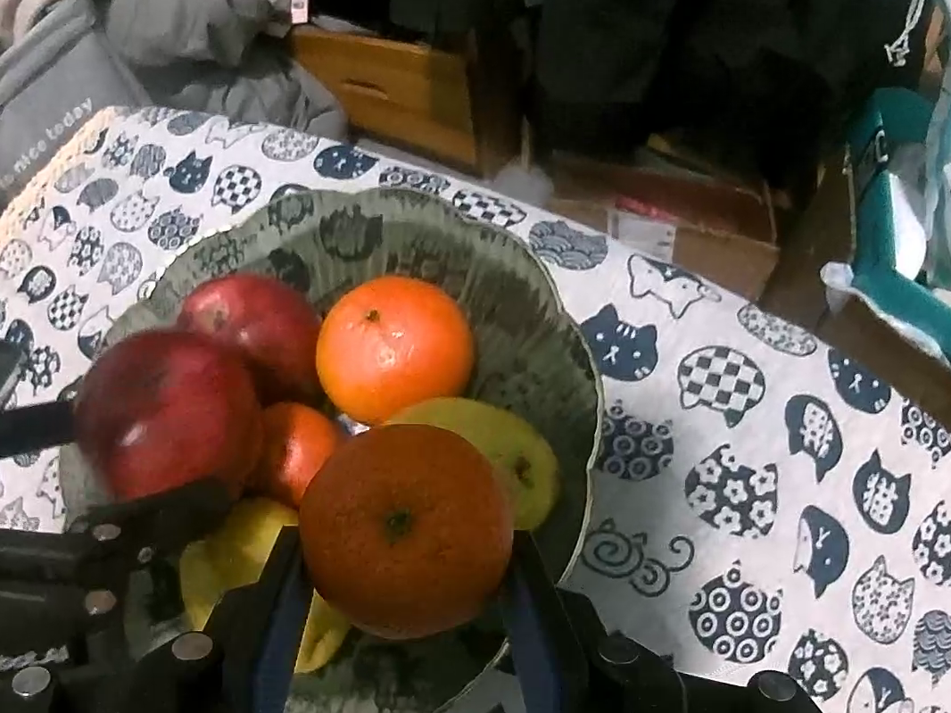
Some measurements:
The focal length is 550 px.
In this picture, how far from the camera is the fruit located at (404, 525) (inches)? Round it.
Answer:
4 inches
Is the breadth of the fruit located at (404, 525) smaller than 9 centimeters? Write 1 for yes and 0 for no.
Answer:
1
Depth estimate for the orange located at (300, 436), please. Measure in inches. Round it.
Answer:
9 inches
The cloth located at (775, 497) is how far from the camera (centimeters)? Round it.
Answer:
18 centimeters
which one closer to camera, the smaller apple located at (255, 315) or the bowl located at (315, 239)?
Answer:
the smaller apple
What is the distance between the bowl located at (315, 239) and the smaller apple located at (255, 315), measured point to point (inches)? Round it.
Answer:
4 inches
